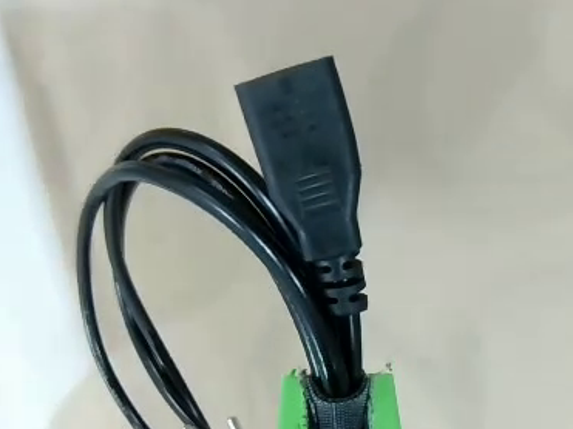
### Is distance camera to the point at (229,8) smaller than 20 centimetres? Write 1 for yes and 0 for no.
0

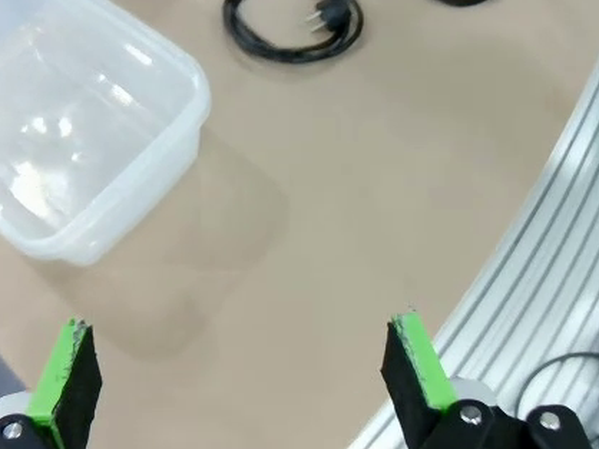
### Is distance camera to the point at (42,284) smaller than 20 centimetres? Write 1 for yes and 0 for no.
0

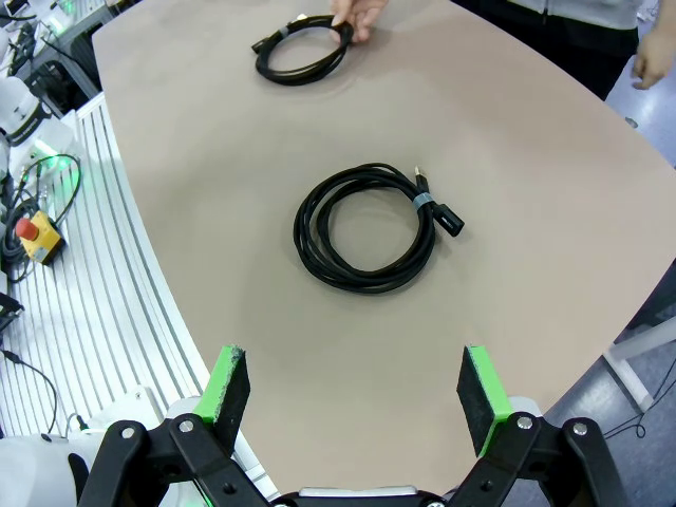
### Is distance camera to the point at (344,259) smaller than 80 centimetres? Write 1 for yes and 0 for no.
1

